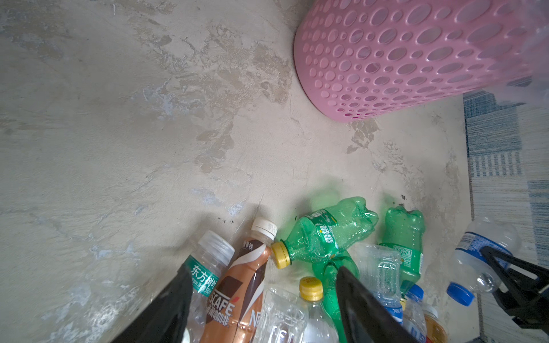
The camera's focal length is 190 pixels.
If a bug swapped left and right in a detector, which object would it wrongly call the left one, the green bottle seen at column 405, row 224 or the green label seen at column 204, row 280?
the green bottle
Which direction, right or left, must x grow across the image so that the green bottle seen at column 405, row 224 gets a larger x than the green label seen at column 204, row 280?
right
